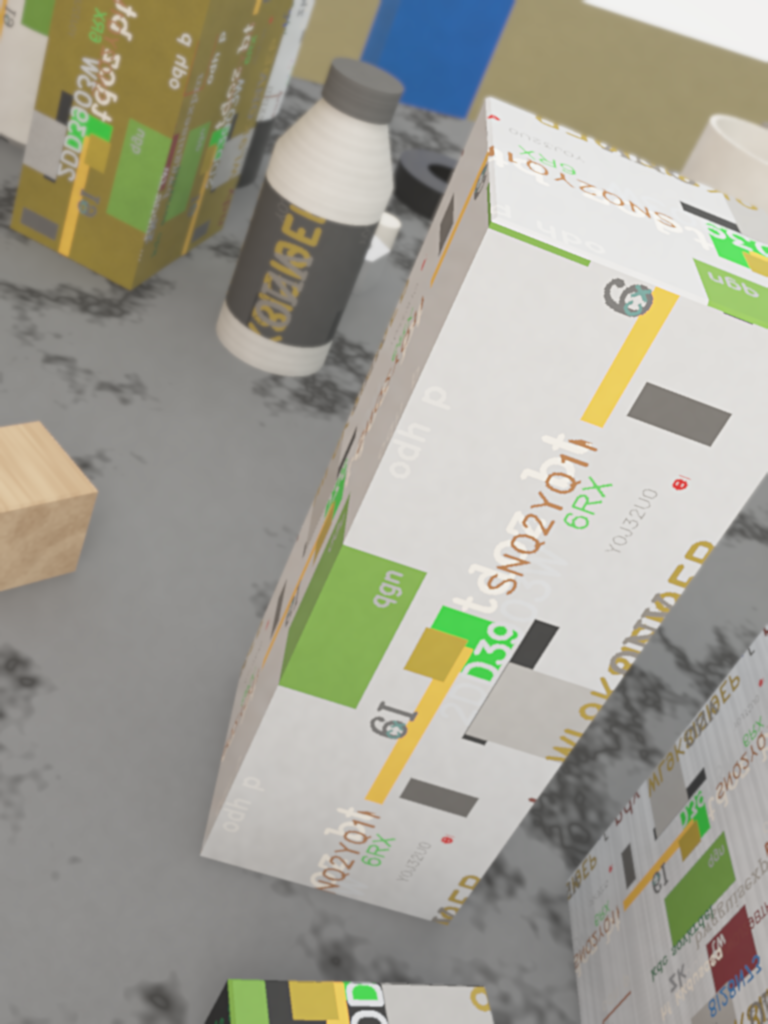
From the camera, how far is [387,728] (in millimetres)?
276

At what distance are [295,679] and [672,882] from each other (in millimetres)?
108

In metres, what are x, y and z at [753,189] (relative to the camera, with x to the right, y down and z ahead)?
(0.215, -0.188, 0.683)

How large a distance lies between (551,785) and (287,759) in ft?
0.406

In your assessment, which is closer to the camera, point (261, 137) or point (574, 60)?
point (261, 137)

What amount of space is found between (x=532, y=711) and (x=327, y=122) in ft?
0.908

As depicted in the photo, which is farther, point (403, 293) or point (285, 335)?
point (285, 335)

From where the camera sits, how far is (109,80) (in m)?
0.472

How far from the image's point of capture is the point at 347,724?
0.905 feet

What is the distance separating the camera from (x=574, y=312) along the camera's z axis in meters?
0.211

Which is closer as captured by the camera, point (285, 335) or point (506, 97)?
point (285, 335)

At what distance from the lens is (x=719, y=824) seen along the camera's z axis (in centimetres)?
27.7

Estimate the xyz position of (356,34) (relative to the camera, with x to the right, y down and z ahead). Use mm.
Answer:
(-82, -1425, 3497)

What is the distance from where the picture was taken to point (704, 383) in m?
0.218

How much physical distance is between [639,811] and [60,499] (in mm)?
186

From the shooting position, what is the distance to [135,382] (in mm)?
465

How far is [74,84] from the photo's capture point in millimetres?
478
